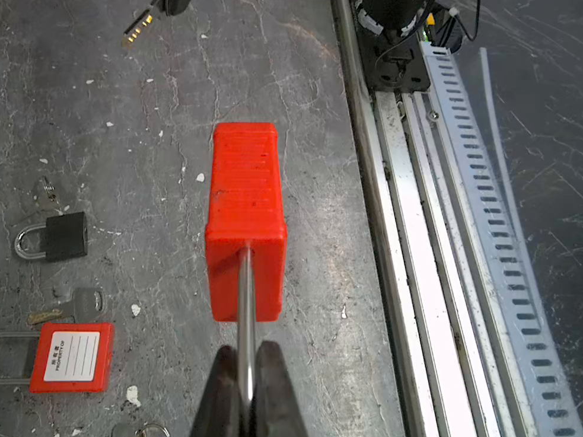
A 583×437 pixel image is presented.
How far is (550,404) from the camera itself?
1.159 feet

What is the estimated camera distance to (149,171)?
13.31 inches

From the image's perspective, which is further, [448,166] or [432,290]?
[448,166]

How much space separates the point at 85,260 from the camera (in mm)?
304

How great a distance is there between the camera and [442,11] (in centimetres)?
48.6

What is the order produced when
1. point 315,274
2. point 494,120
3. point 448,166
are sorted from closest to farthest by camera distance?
point 315,274 → point 448,166 → point 494,120

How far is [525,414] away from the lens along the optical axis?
0.346 m

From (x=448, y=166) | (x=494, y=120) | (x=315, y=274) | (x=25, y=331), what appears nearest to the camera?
(x=25, y=331)

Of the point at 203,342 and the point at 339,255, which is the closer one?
the point at 203,342

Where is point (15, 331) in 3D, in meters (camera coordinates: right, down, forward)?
(-0.196, 0.073, 0.279)

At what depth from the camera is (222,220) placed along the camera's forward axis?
10.0 centimetres

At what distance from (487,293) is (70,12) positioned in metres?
0.472

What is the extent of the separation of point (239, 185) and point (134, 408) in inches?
9.26

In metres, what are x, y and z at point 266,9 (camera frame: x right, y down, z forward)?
(-0.029, -0.226, 0.431)

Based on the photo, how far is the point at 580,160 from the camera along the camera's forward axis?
1.477 ft

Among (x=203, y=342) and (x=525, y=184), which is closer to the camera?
(x=203, y=342)

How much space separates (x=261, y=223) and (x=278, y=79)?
13.06 inches

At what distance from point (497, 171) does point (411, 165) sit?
8.4cm

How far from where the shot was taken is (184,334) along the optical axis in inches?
12.02

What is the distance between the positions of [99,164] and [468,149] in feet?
1.177

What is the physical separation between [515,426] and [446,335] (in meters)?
0.069

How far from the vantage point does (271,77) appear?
15.77 inches

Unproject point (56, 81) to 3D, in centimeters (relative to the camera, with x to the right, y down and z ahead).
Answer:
(-22.3, -12.1, 34.4)
